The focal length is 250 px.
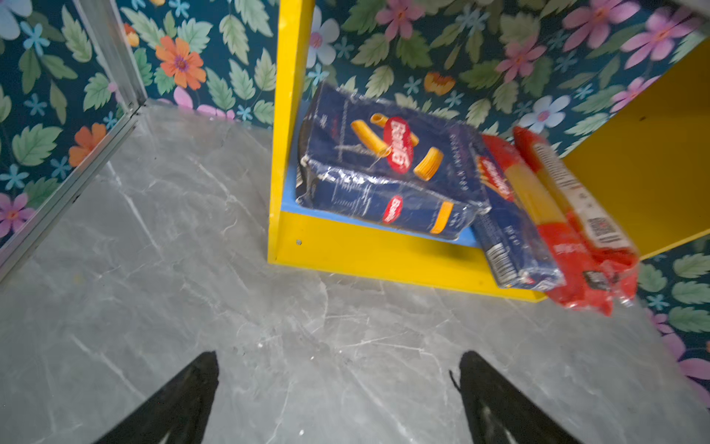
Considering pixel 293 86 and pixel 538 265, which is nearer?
pixel 293 86

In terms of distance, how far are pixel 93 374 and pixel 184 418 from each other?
0.313 meters

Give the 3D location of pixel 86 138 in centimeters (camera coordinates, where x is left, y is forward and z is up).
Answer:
(46.8, 45.5, 15.0)

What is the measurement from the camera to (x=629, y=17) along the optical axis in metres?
0.406

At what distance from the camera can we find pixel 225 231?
1.302 ft

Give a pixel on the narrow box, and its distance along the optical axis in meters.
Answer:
(507, 230), 0.285 meters

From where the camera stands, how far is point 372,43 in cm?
44.8

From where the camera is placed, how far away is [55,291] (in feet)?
0.980

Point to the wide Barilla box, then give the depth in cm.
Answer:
(387, 154), 26.6 cm

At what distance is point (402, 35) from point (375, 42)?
0.047 m

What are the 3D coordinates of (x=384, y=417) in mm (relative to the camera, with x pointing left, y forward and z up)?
(-55, 313, -228)

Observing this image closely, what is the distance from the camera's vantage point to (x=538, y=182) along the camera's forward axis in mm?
374

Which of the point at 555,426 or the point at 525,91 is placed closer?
the point at 555,426

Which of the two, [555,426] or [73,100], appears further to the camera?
[73,100]

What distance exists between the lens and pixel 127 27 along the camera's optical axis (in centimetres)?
44.2

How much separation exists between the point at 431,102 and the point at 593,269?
1.278ft

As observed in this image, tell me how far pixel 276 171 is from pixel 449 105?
0.454 meters

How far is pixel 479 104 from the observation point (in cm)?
52.3

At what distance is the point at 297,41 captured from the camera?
151 mm
